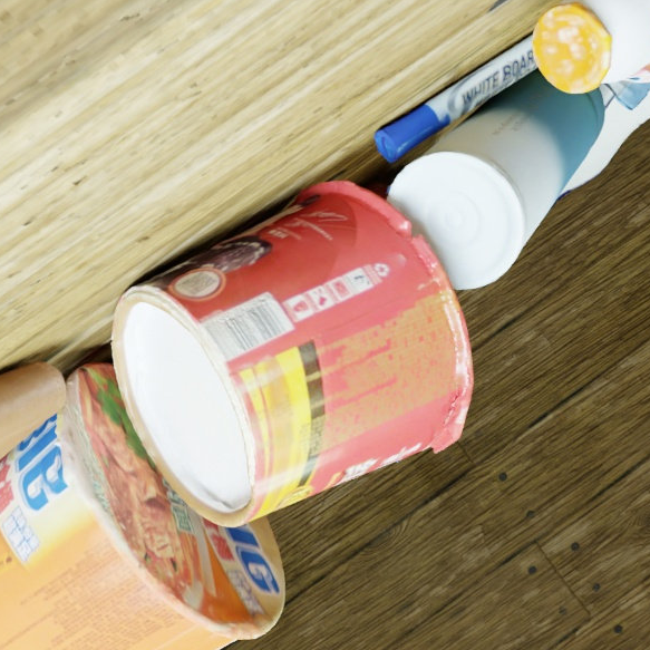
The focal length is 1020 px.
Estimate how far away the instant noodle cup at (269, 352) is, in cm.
45.2
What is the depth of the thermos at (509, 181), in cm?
53.2
